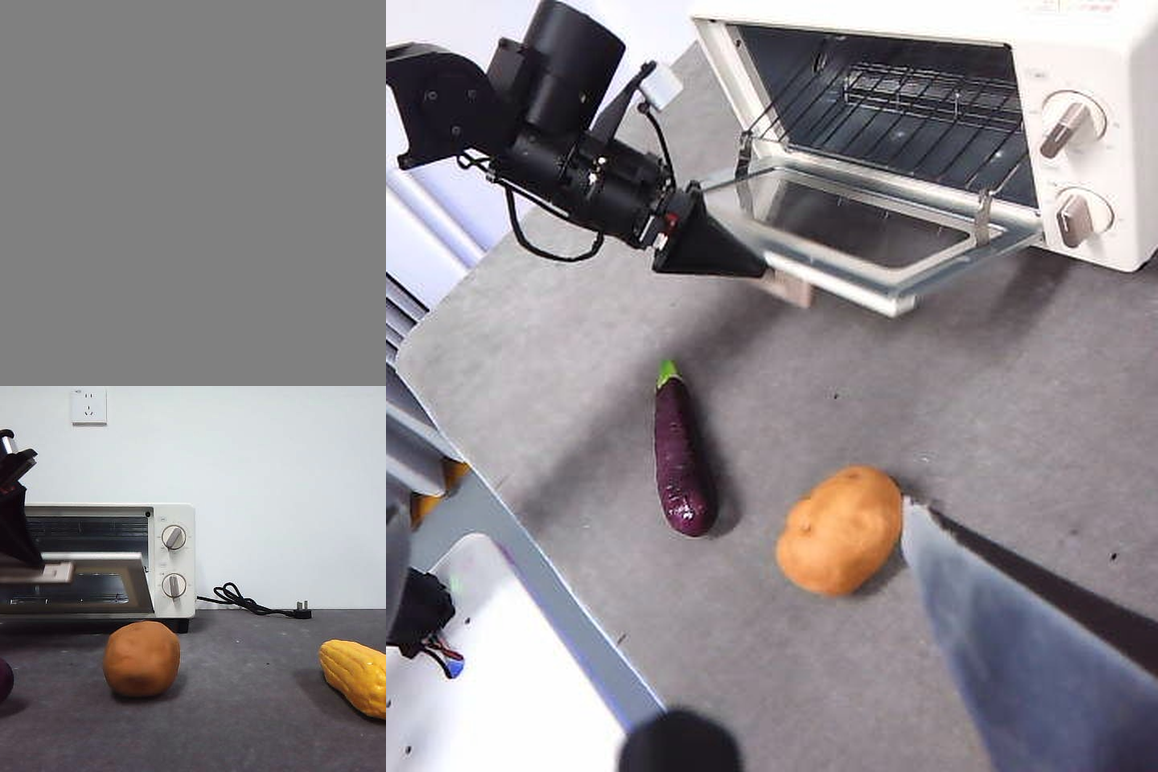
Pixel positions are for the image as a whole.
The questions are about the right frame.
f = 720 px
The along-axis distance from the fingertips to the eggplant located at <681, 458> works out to 15.3 inches.
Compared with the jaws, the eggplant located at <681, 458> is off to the right.
